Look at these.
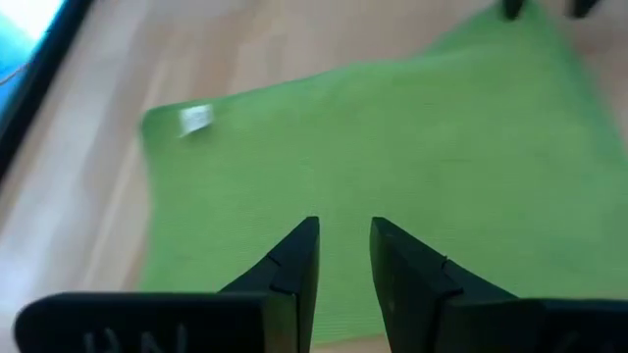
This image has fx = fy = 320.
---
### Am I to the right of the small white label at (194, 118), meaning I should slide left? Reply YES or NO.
YES

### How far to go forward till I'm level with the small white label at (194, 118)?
7.2 inches

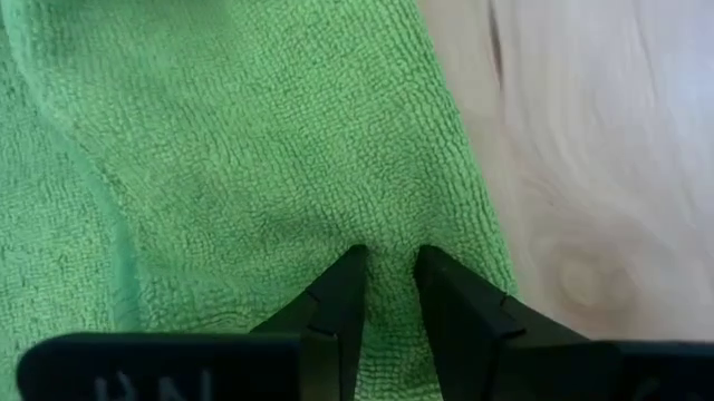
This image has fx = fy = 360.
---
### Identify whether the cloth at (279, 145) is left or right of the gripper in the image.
Left

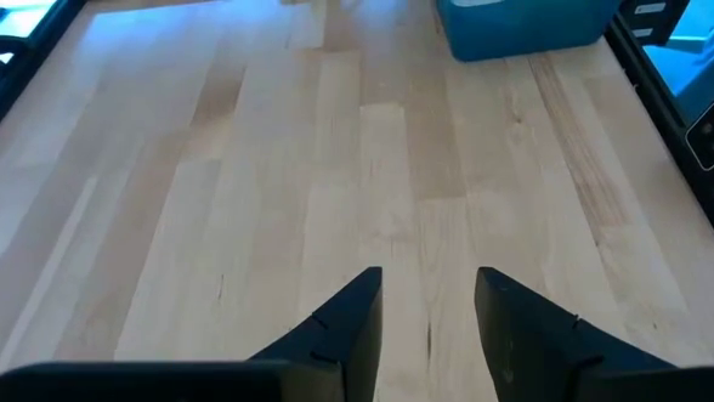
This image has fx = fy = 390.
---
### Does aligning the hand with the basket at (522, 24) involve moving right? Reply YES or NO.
YES

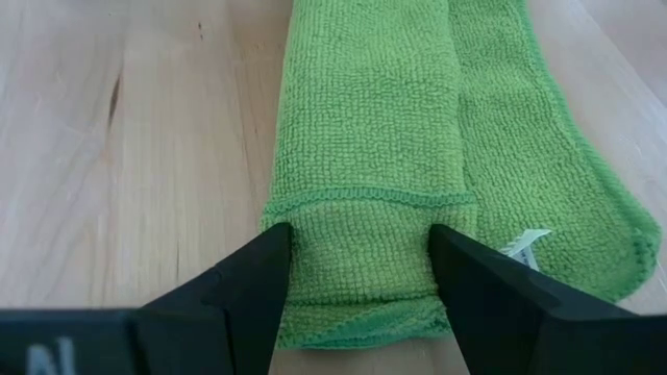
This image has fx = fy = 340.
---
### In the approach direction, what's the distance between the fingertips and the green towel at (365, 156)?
0.8 inches

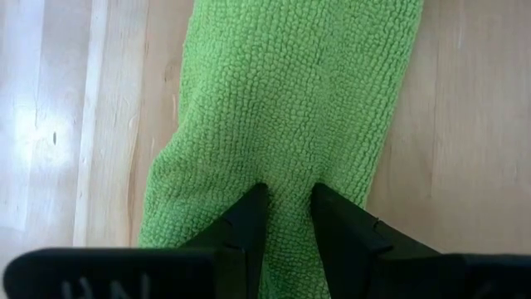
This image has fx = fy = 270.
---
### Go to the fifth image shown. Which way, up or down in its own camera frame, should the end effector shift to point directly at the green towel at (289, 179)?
Up

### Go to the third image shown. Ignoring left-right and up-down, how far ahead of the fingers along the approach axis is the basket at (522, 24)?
14.3 inches

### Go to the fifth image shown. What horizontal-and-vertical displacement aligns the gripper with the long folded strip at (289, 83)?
Left 0.1 inches / up 1.8 inches

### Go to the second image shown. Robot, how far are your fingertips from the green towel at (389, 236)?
0.4 inches

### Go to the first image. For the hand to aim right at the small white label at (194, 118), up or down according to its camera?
Up

